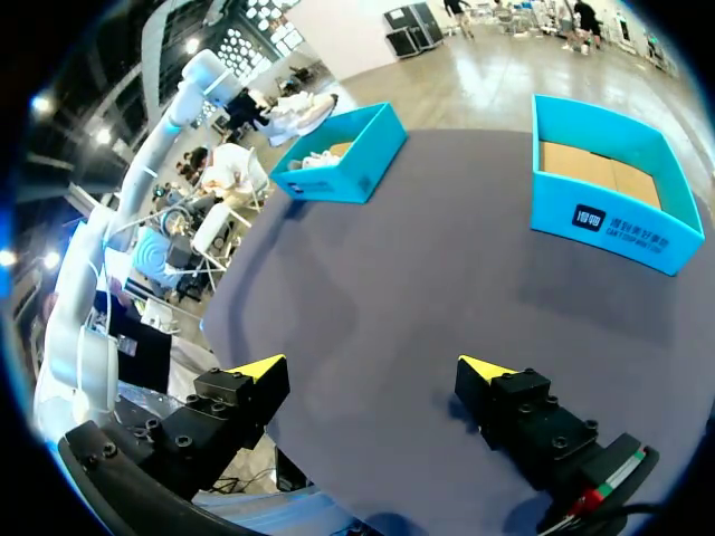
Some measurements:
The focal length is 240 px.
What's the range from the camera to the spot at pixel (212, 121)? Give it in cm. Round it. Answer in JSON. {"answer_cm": 476}
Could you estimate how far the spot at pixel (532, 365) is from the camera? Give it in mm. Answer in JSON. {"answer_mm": 277}
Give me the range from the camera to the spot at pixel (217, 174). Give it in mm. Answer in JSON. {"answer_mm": 1767}
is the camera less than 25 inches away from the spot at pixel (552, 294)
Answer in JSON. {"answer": true}
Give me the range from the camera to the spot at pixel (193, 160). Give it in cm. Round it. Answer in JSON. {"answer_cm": 156}
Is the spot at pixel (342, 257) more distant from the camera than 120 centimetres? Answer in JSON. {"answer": false}
